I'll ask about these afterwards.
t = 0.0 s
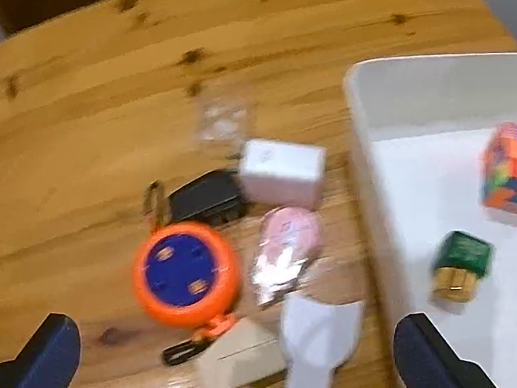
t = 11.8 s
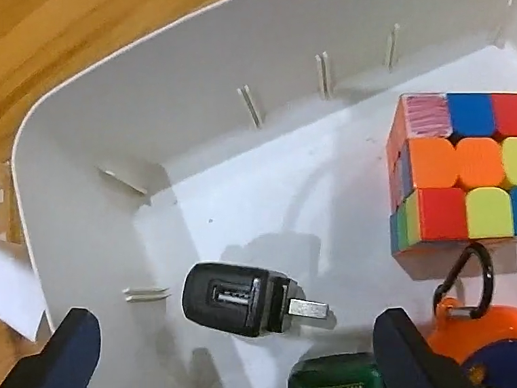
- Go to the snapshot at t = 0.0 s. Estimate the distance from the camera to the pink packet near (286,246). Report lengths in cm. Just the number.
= 31
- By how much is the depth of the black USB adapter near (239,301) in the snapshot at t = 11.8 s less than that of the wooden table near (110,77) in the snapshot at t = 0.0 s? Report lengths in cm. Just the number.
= 29
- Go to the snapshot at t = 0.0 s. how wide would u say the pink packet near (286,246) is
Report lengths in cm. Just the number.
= 4
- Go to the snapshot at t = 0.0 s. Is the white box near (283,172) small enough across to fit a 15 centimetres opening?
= yes
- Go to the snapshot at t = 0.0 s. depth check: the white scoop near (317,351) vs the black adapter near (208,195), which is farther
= black adapter
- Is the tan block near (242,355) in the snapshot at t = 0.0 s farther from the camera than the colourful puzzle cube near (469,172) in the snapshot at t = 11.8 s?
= yes
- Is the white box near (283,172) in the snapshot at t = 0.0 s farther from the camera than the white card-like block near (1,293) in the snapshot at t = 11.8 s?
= yes
